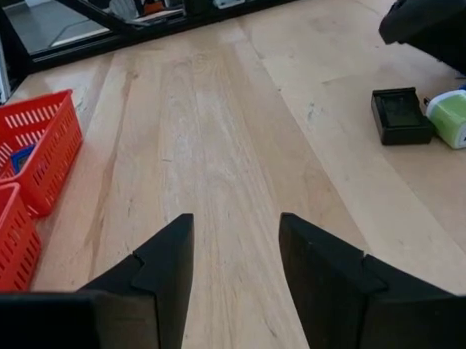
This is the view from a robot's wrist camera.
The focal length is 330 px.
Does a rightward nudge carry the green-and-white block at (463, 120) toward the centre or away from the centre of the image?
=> away from the centre
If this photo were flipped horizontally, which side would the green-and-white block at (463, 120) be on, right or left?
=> left
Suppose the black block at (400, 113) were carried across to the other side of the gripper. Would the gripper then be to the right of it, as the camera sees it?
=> yes
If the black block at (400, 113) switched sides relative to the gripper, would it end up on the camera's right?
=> no
